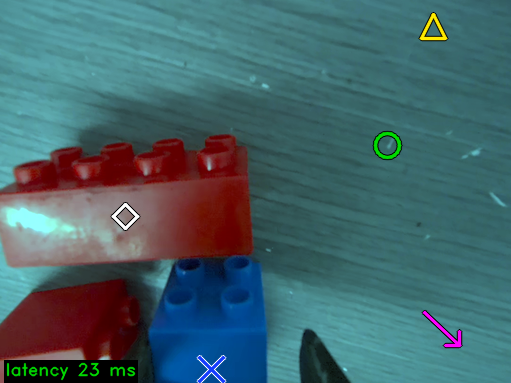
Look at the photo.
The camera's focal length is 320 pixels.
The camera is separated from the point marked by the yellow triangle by 9.3 centimetres.
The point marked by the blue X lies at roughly 8.1 centimetres from the camera.
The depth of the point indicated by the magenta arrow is 12.7 centimetres.
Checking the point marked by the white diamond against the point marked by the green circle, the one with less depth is the point marked by the white diamond.
